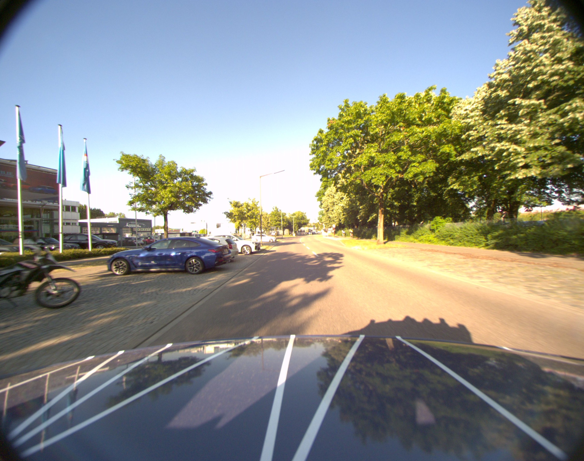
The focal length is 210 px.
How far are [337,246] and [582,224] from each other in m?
17.6

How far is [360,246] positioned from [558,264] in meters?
13.6

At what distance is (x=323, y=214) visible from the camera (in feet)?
213

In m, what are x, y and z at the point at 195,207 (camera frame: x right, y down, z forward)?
(-9.08, -2.38, 19.14)

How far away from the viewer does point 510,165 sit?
33.3ft

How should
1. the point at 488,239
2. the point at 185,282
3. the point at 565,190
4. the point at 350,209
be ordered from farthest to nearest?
the point at 350,209 > the point at 565,190 > the point at 488,239 > the point at 185,282

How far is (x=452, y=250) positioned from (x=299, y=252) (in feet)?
36.6

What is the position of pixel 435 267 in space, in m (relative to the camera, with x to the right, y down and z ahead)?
(6.50, 1.59, 9.40)

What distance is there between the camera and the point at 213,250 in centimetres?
808

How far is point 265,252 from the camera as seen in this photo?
18.1 metres

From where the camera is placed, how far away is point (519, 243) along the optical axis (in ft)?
36.7

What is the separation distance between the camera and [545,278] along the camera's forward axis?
22.6 feet

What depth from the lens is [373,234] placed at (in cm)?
3182

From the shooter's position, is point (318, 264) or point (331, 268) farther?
point (318, 264)

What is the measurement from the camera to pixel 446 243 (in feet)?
55.2

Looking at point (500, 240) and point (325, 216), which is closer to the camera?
point (500, 240)

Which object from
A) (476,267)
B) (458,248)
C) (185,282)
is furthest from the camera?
(458,248)

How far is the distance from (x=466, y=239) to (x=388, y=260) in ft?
24.3

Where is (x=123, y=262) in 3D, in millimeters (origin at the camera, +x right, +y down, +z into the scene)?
(-6441, 1139, 7797)

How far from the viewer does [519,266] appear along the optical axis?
873 centimetres

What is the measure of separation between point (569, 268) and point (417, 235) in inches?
518

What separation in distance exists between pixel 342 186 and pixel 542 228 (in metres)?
14.6

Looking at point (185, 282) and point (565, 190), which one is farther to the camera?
point (565, 190)
